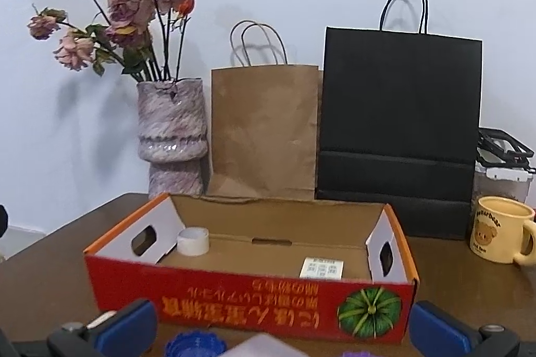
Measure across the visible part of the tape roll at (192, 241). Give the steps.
Actual size ≈ 4.5 cm
Edges: (177, 241), (209, 241)
Size in the image = 209 - 177 = 32 px
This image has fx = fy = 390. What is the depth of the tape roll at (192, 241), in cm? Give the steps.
Distance from the camera = focal length · actual size / size in the image = 390 · 4.5 / 32 = 54.8 cm
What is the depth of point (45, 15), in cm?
58.5
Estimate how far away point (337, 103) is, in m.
0.59
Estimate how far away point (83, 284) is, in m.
0.44
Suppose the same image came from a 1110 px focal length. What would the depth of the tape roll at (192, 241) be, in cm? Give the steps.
Distance from the camera = focal length · actual size / size in the image = 1110 · 4.5 / 32 = 156.1 cm
